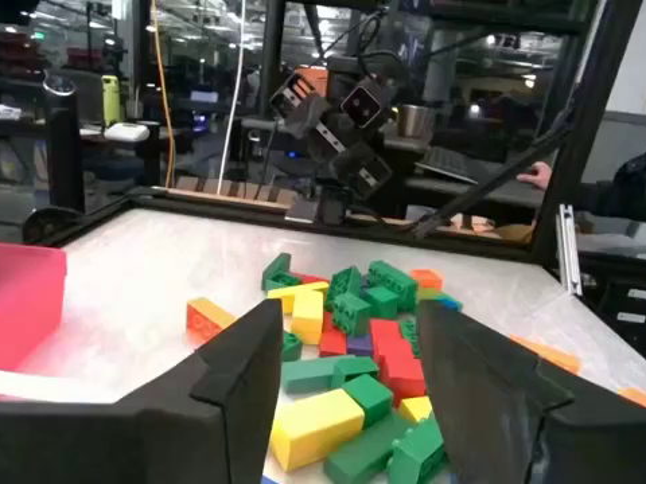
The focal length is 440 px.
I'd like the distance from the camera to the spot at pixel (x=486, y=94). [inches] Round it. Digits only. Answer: 127
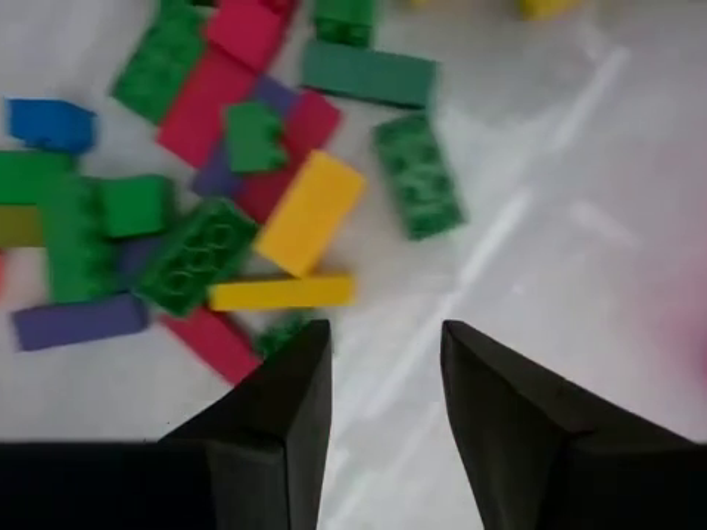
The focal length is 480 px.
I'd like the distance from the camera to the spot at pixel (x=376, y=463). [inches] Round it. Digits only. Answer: 11
